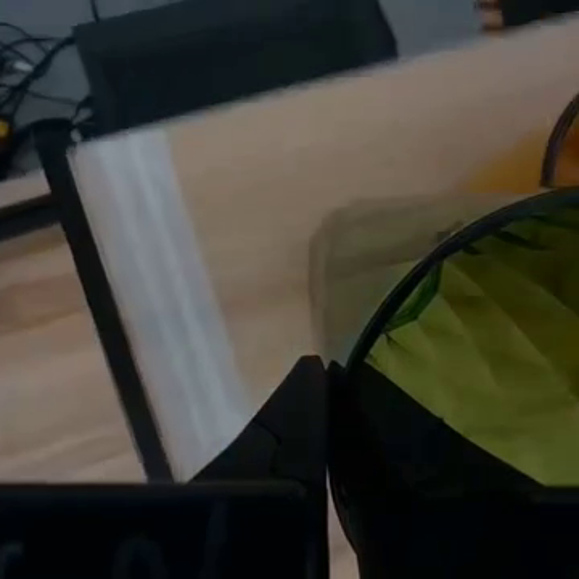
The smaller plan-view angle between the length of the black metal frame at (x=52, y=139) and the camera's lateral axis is 75°.
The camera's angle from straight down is 7°.
